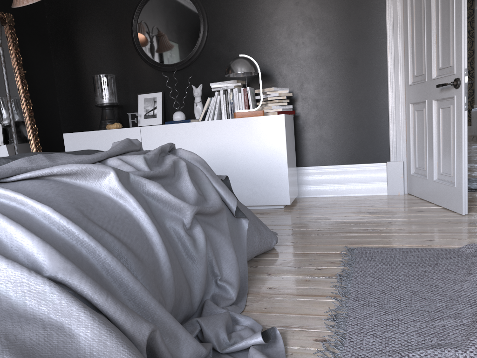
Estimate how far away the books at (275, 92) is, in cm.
417.8
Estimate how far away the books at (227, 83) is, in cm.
430.1
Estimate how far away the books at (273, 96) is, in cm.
416.1
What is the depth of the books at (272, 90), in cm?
413.8
